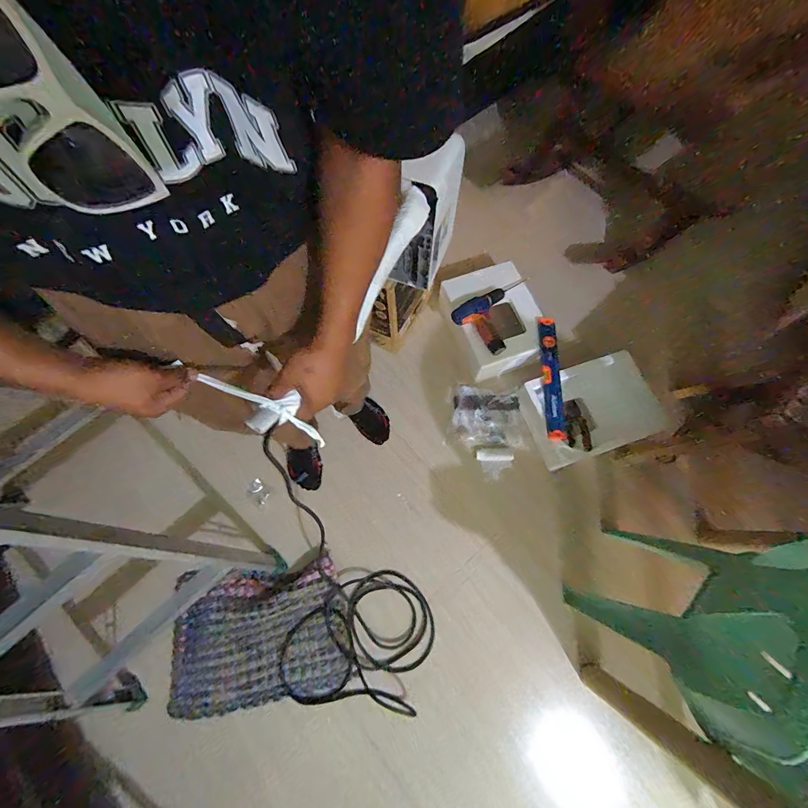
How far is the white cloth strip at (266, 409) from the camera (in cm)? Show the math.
Edge pixels: (194, 375), (323, 446)
Actual size ≈ 21.5 cm
Apparent size = √((323 − 194)² + (446 − 375)²) = 147 px
Focal length ≈ 370 px
Distance = focal length × actual size ÷ apparent size = 370 × 21.5 ÷ 147 = 54.1 cm
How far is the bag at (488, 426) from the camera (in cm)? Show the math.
Edge pixels: (488, 389), (488, 476)
Actual size ≈ 28.9 cm
Apparent size = 476 − 389 = 87 px
Distance = focal length × actual size ÷ apparent size = 370 × 28.9 ÷ 87 = 122.9 cm
